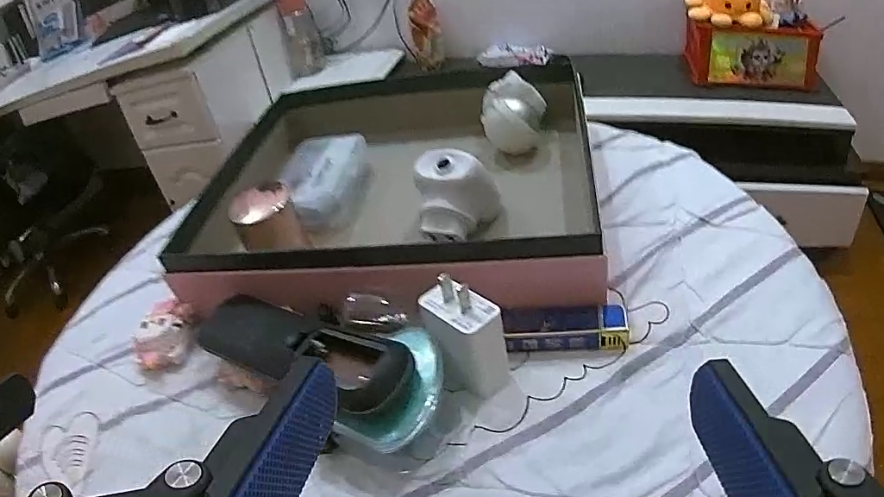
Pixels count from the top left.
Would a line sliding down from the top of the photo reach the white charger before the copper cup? No
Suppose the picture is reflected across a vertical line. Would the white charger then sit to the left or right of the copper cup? Left
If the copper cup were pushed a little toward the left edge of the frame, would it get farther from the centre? Yes
